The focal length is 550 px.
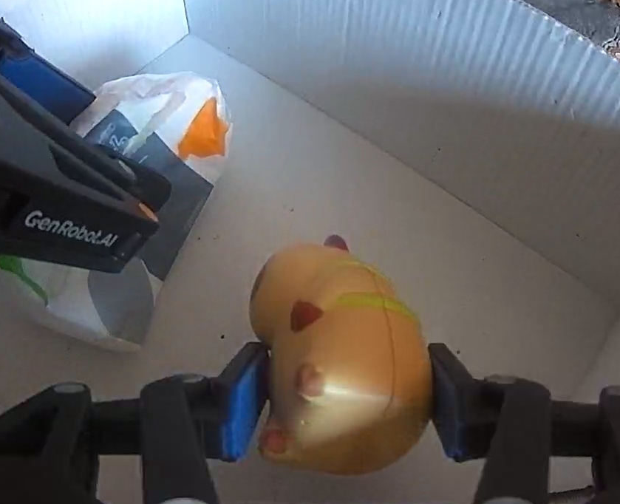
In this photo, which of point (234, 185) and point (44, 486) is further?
point (234, 185)

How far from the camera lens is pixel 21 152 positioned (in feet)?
0.314

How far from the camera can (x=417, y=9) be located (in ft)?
0.590

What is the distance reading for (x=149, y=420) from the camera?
81 mm

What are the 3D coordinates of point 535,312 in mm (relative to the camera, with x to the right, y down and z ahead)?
(93, 26, 214)

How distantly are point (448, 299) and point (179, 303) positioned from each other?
0.355ft

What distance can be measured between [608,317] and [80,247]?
204mm

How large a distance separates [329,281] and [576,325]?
0.135m

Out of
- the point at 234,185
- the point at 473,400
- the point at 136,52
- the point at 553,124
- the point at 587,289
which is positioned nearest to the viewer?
the point at 473,400

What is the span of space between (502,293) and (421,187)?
6.0 cm

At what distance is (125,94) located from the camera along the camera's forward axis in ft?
0.614

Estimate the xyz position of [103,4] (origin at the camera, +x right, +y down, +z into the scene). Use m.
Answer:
(-0.100, -0.115, 0.229)

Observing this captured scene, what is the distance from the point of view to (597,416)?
0.082m

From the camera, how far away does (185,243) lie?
231 millimetres

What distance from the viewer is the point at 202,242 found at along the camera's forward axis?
0.231m

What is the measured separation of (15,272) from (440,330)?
159mm

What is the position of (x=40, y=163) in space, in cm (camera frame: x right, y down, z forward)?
(-5.4, -1.7, 10.0)

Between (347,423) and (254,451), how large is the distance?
0.090m

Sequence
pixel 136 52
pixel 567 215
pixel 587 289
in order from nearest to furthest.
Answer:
pixel 567 215 < pixel 587 289 < pixel 136 52

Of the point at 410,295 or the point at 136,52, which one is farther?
the point at 136,52

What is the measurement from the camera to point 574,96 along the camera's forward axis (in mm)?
159

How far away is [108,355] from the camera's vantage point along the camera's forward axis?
0.677 feet

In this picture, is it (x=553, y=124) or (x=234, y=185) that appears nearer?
(x=553, y=124)
